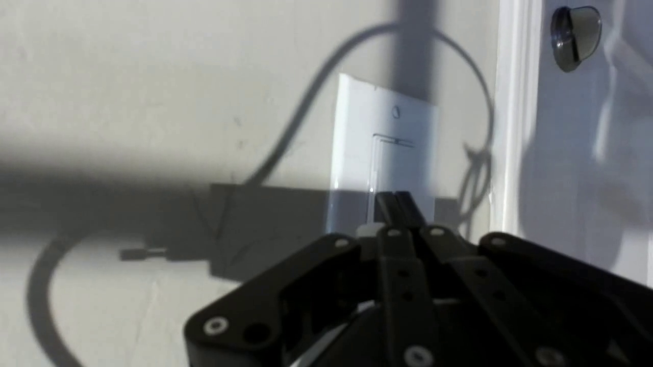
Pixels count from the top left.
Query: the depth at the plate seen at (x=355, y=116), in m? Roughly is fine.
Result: ~0.19 m
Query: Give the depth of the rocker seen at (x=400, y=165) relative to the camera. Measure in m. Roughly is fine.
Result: ~0.21 m
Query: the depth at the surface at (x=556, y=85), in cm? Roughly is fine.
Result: ~36 cm
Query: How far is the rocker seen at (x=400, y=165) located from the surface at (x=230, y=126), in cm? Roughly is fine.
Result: ~10 cm
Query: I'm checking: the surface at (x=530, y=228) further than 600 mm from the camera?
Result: nope
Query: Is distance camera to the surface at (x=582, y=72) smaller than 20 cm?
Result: nope
